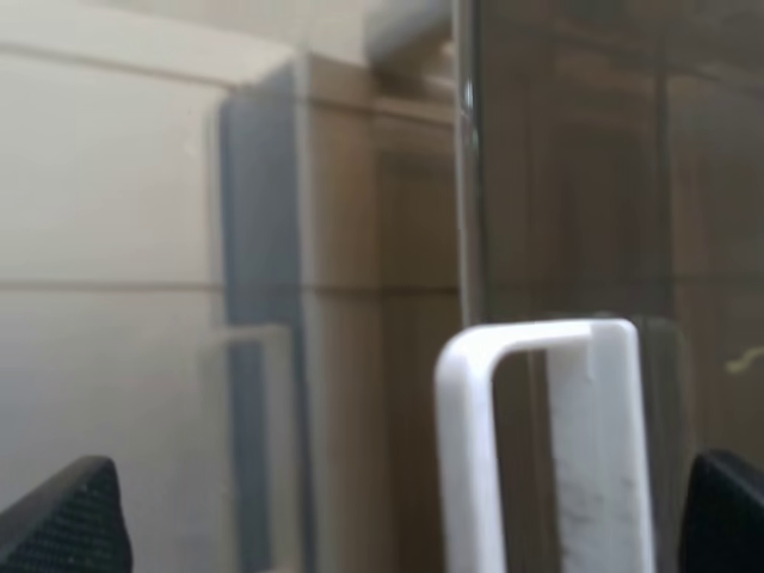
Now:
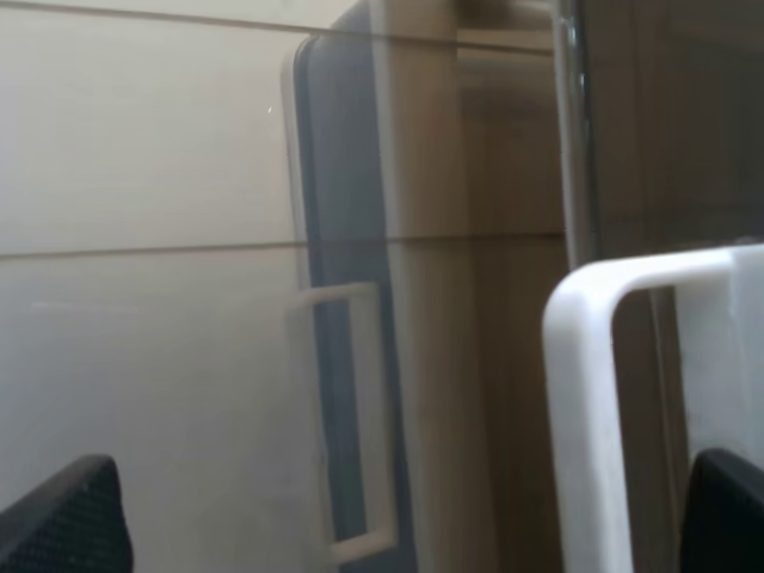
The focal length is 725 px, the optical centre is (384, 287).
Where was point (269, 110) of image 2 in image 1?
[192, 160]
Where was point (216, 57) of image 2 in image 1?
[143, 108]
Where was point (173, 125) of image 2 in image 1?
[97, 169]
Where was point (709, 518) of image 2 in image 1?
on the gripper
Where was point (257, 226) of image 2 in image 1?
[174, 268]
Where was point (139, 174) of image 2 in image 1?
[59, 214]
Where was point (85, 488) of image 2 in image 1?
on the gripper
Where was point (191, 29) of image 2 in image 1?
[121, 80]
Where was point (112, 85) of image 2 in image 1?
[39, 128]
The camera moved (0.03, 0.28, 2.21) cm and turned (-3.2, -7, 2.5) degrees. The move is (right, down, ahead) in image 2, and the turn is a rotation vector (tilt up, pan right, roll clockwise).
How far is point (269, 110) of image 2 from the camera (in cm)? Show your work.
Match in image 1: (192, 160)
Lens distortion: small
Corrected for the turn = (192, 160) rotated by (3.2, 7, -2.5) degrees = (277, 128)
Disparity in y = 128 − 110 = 18 px
Pixels from centre = 128 − 287 = -159 px
Depth = (focal length × move down − pixels from centre × move ahead) / disparity = (725 × 0.28 − (-159) × 2.21) / 18 = (203 − (-351.39)) / 18 = 554.39 / 18 = 30.8 cm
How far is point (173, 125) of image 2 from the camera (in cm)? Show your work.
Match in image 1: (97, 169)
Lens distortion: small
Corrected for the turn = (97, 169) rotated by (3.2, 7, -2.5) degrees = (187, 143)
Disparity in y = 143 − 125 = 18 px
Pixels from centre = 143 − 287 = -144 px
Depth = (focal length × move down − pixels from centre × move ahead) / disparity = (725 × 0.28 − (-144) × 2.21) / 18 = (203 − (-318.24)) / 18 = 521.24 / 18 = 29.0 cm
